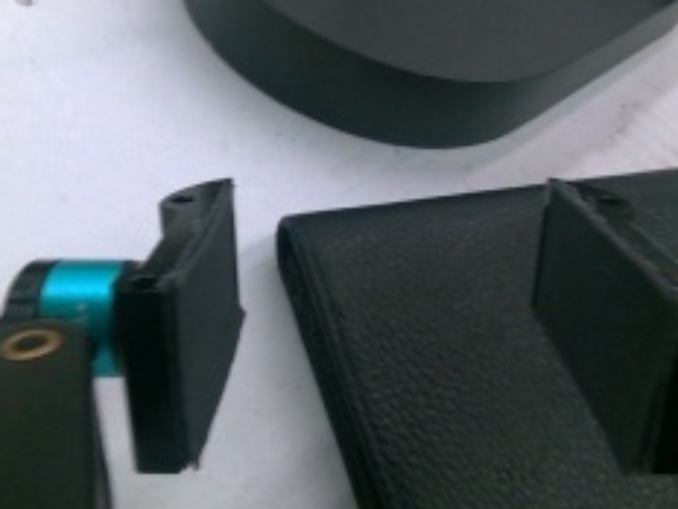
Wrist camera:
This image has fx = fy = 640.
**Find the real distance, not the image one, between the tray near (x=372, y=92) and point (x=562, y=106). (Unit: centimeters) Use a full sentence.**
Between the tray near (x=372, y=92) and point (x=562, y=106), the distance is 10 cm.

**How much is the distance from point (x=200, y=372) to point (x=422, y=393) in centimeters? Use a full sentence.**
A straight line from point (x=200, y=372) to point (x=422, y=393) would be 7 cm long.

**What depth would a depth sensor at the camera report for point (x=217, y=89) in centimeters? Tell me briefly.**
Point (x=217, y=89) sits 20 cm from the camera.

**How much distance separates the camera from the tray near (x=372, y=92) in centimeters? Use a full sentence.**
The photo places the tray near (x=372, y=92) at a depth of 19 cm.

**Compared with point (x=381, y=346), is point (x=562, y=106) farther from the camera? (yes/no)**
Yes.

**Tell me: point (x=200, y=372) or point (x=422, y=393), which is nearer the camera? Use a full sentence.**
In the depth comparison of point (x=200, y=372) and point (x=422, y=393), the closer one is point (x=200, y=372).

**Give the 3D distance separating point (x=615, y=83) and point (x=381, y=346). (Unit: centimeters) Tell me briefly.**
Between point (x=615, y=83) and point (x=381, y=346), the distance is 19 cm.

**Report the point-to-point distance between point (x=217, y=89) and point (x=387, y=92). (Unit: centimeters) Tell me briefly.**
From point (x=217, y=89) to point (x=387, y=92) it is 5 cm.

